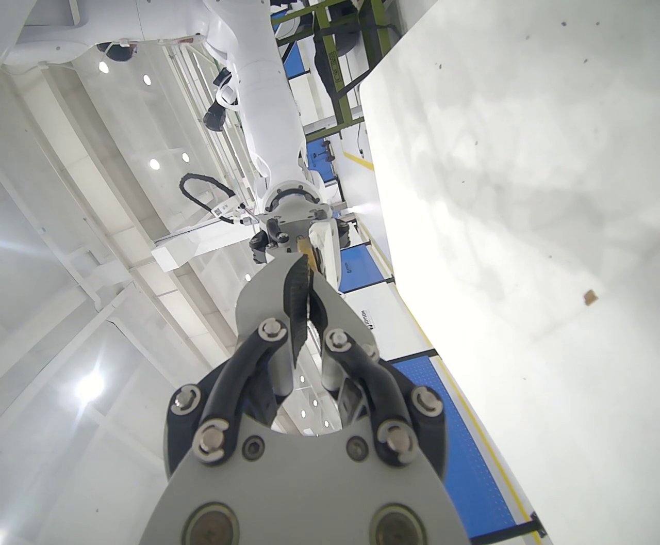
What's the camera's distance to point (x=397, y=299) in m? -> 3.41m
How far apart are point (x=129, y=468) and point (x=401, y=362) in real space, point to point in m? -> 3.16m
I want to know how far point (x=397, y=299) is from point (x=189, y=302). Give it in m. -> 3.06m
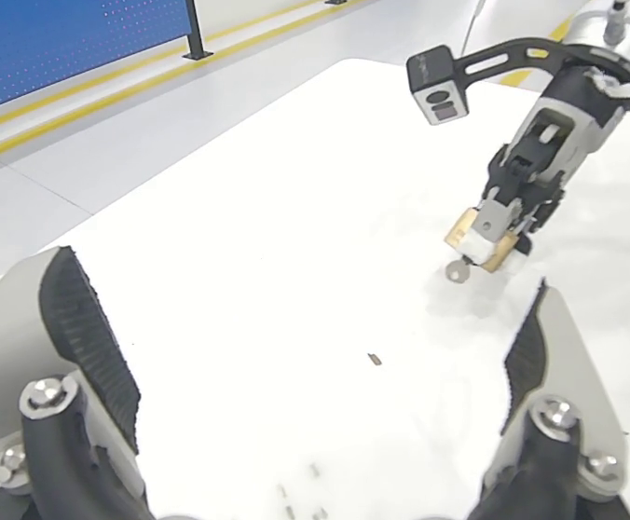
What's the camera's distance to point (x=123, y=36) in m? -> 2.23m
How far apart are point (x=123, y=36) and the padlock at (x=462, y=229) in real space, point to point in m? -> 2.44m
I want to know how far point (x=438, y=170) is from point (x=512, y=494). Give it in m. -> 0.50m
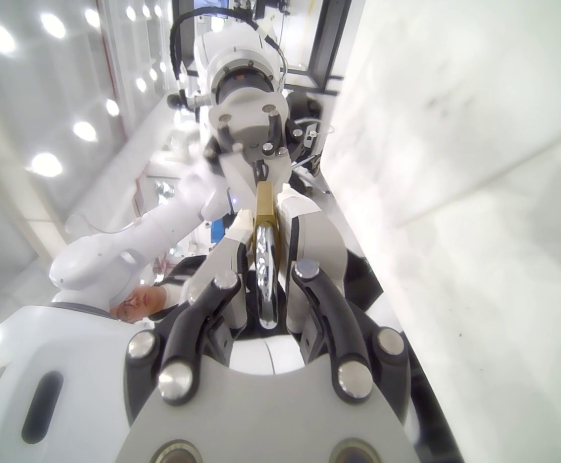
What's the camera's distance to point (x=440, y=311) in m? -> 0.24m
How far apart are point (x=468, y=221) and point (x=167, y=136) in real space, point to point in m? -> 5.65m
I want to know how far the chrome shackle at (x=263, y=238) is from point (x=440, y=311). Give it in m. -> 0.23m
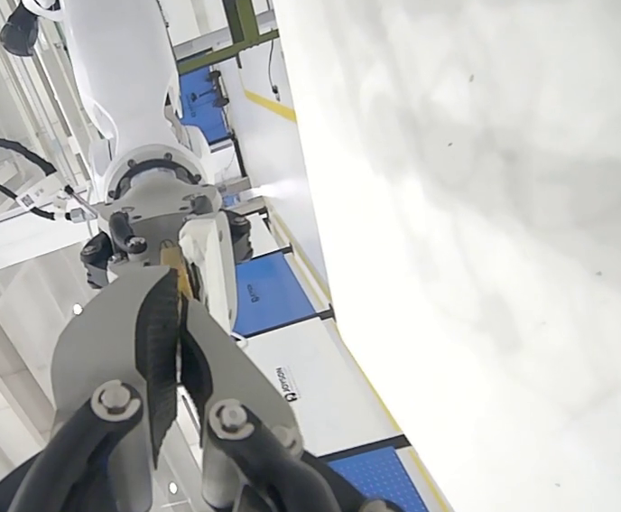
What's the camera's distance to point (x=128, y=461) in m? -> 0.08m
How far apart are point (x=609, y=142) and point (x=171, y=102) in real space, point to point in m? -> 0.28m
I want to know how far point (x=154, y=237) is from point (x=128, y=461). Give it in m. -> 0.15m
